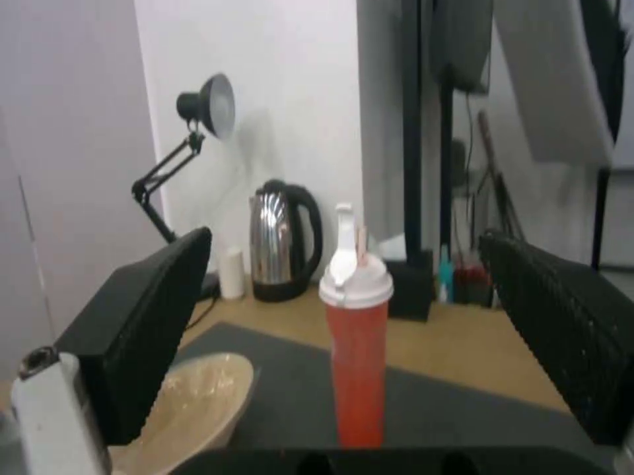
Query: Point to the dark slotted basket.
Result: No dark slotted basket in this image
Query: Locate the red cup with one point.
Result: x=356, y=349
